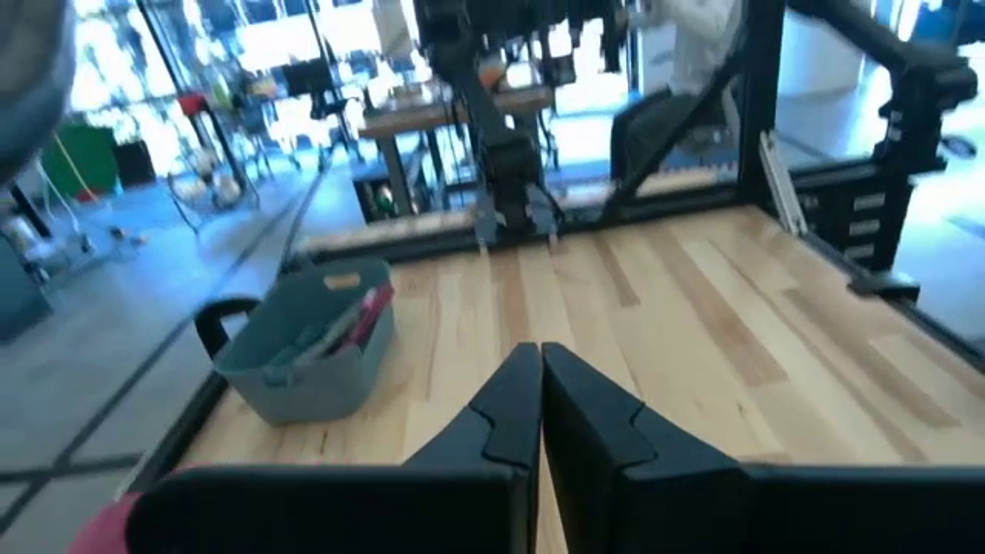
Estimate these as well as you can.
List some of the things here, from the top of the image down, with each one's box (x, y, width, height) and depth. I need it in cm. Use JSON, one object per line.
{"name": "black monitor", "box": [280, 58, 54, 39], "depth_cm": 375.7}
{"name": "green bin", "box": [42, 125, 77, 74], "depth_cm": 425.6}
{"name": "wooden workbench", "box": [182, 208, 803, 258], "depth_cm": 51.0}
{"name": "gray plastic bin", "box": [214, 260, 180, 165], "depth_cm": 47.0}

